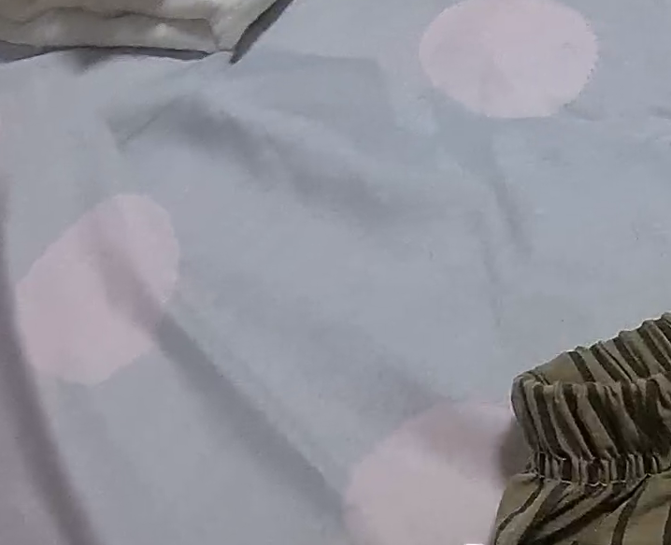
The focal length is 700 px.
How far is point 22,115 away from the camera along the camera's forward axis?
31.3cm

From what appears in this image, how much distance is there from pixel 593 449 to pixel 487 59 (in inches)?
6.47

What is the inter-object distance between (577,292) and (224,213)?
0.391 ft

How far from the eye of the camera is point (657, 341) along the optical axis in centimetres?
15.0

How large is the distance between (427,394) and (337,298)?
0.042 metres

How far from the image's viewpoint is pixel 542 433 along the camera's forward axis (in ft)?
0.494

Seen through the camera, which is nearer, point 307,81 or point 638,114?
point 638,114

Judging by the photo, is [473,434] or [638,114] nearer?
[473,434]

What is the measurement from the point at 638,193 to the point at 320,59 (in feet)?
0.449

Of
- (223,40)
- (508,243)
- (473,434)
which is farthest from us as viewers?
(223,40)

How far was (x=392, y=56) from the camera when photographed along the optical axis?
0.266 m

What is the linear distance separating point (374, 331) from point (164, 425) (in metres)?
0.068

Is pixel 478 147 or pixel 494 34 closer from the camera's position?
pixel 478 147

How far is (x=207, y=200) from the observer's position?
0.799 ft

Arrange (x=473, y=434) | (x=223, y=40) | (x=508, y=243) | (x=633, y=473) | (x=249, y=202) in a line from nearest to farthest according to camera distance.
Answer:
(x=633, y=473) < (x=473, y=434) < (x=508, y=243) < (x=249, y=202) < (x=223, y=40)

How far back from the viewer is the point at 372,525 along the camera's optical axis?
0.559ft

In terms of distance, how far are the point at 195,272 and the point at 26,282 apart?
2.99 inches

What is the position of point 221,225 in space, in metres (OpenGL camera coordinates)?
(-0.039, 0.016, -0.235)

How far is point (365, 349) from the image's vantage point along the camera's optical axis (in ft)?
0.649

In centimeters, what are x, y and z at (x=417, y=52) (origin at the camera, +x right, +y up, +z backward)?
(2.8, 8.7, -26.5)

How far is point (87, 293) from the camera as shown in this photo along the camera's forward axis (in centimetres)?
23.7

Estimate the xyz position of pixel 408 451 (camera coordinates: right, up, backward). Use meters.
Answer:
(0.019, -0.047, -0.179)

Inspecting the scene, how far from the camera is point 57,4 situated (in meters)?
0.324
